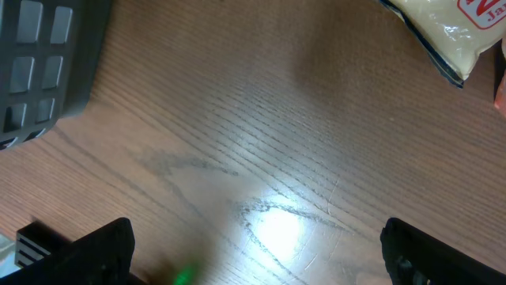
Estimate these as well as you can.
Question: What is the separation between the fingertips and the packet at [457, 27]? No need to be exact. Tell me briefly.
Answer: The packet at [457, 27] sits 15 cm from the gripper's fingertips.

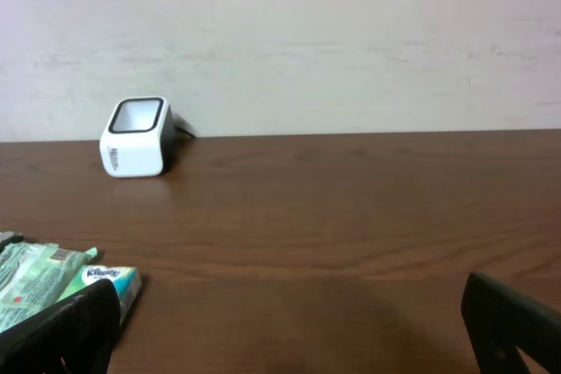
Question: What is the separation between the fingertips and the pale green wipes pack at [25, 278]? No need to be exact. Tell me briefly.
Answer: The pale green wipes pack at [25, 278] sits 30 cm from the gripper's fingertips.

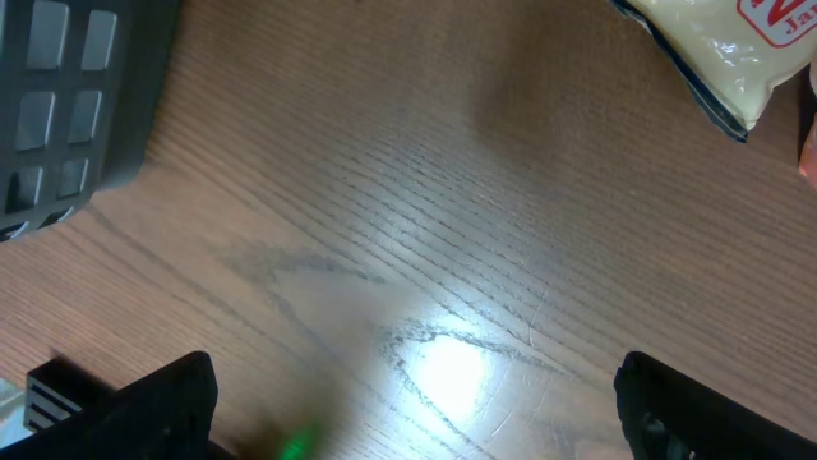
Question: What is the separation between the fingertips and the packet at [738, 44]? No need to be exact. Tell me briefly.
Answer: The packet at [738, 44] sits 15 cm from the gripper's fingertips.

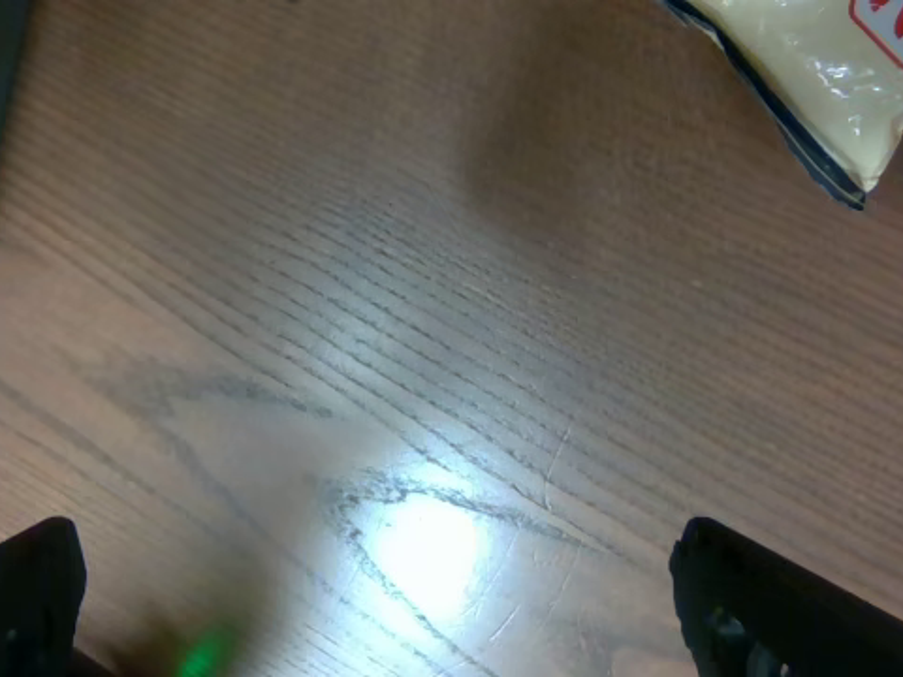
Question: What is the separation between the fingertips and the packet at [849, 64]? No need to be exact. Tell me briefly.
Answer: The packet at [849, 64] sits 15 cm from the gripper's fingertips.

